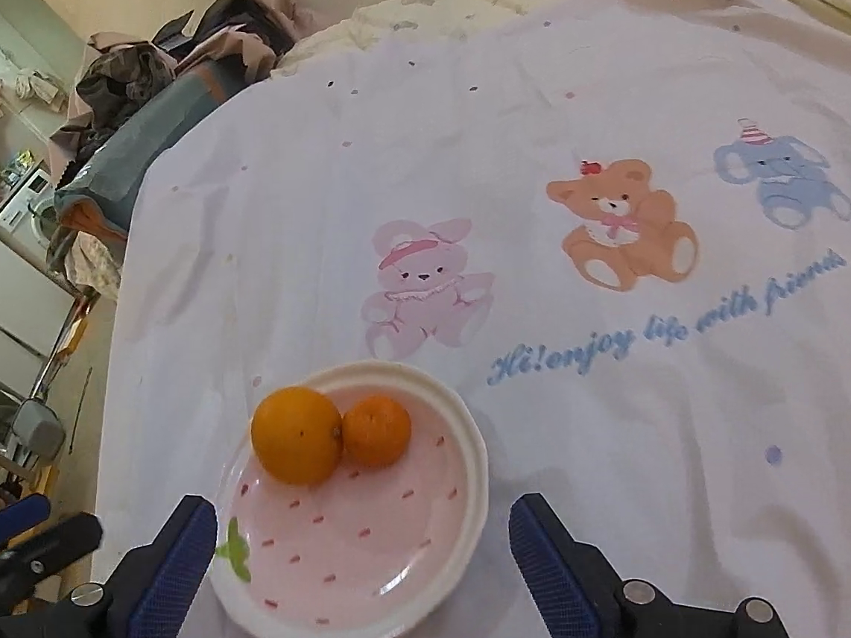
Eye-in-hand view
From this photo, how wide is the tangerine located at (296, 431)? (in cm) Leave out the unit. 5.8
